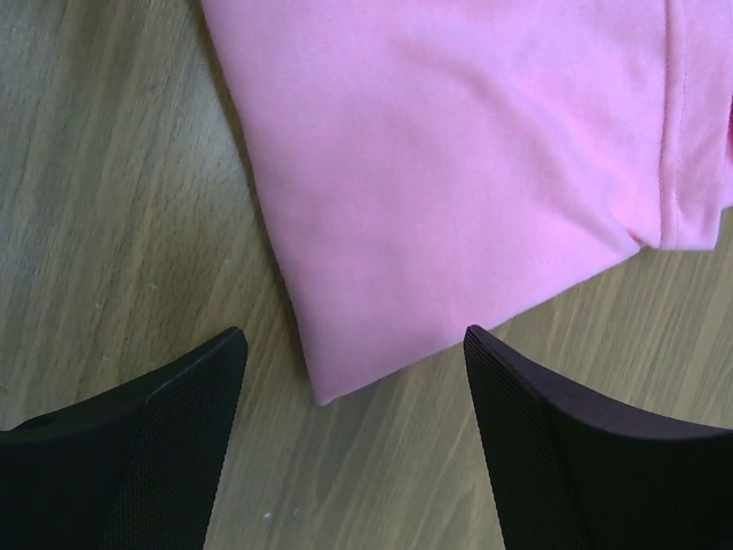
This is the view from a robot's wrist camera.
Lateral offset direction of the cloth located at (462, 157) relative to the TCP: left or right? right
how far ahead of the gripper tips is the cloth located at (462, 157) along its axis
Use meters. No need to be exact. 0.07
